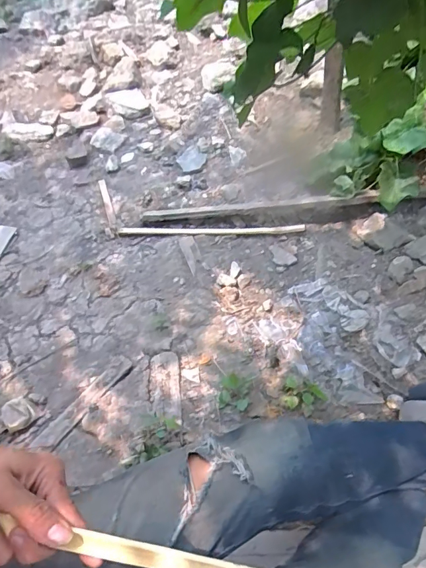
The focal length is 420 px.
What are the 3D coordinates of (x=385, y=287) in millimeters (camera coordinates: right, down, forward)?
(434, 14, 1080)

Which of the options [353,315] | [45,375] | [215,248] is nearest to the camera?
[45,375]

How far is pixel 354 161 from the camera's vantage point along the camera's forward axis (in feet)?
3.87

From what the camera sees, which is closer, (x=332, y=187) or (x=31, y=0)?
(x=332, y=187)

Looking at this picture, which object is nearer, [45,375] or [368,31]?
[368,31]

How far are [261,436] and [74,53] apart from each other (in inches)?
62.21

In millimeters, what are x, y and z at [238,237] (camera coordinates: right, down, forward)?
(69, -123, 1180)

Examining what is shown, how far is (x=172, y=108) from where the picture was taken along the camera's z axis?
4.808 feet

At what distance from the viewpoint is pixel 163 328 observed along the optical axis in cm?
98.4

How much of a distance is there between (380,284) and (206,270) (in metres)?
0.44

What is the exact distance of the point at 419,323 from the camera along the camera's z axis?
1.01 m

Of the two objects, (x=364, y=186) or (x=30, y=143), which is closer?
(x=364, y=186)

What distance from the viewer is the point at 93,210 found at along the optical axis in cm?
122.9

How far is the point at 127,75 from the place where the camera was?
1.53 m

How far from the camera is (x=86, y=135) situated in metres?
1.38

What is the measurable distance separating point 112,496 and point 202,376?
17.61 inches

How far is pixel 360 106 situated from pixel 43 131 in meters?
1.00

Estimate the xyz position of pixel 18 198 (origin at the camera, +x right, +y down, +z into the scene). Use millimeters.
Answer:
(-552, -239, 1232)

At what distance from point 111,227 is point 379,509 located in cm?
91.4

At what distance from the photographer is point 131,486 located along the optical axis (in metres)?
0.47

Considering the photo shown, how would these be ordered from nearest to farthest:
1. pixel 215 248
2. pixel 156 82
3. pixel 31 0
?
1. pixel 215 248
2. pixel 156 82
3. pixel 31 0

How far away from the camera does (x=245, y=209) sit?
3.931 ft

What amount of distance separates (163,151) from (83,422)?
0.89 metres
